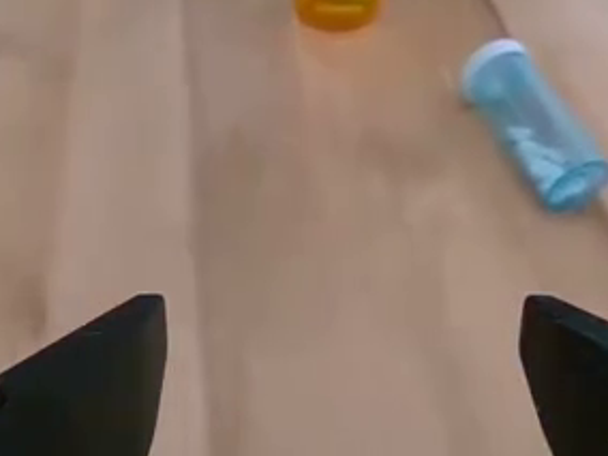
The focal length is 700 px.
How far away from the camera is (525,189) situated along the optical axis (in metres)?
0.24

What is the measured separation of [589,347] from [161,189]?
176mm

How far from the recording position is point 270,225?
230 mm

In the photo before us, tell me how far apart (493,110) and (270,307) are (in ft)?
0.36

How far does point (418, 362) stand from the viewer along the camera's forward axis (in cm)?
20.1

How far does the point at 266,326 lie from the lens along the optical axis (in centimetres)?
20.8

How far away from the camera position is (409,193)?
0.24m

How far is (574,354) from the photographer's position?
0.09 meters

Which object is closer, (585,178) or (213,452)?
(213,452)

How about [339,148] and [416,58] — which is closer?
[339,148]

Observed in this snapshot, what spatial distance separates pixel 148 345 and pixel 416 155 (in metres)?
0.17

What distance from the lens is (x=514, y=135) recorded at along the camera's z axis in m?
0.24

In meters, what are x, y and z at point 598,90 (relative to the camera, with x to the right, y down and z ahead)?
(0.115, -0.054, 0.272)

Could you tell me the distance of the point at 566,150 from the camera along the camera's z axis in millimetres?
231

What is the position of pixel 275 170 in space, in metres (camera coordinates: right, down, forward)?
(-0.010, -0.021, 0.246)

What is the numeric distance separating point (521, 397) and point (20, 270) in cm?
15.6

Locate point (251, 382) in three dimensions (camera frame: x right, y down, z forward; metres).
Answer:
(-0.015, 0.043, 0.197)

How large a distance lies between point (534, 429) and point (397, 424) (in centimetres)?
3.7

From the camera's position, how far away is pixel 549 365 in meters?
0.10

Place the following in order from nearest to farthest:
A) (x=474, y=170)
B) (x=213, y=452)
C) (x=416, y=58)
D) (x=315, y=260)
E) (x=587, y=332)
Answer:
1. (x=587, y=332)
2. (x=213, y=452)
3. (x=315, y=260)
4. (x=474, y=170)
5. (x=416, y=58)

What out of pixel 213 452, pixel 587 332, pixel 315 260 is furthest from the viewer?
pixel 315 260

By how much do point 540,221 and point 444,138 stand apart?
0.156ft

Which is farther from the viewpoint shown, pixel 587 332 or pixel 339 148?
pixel 339 148
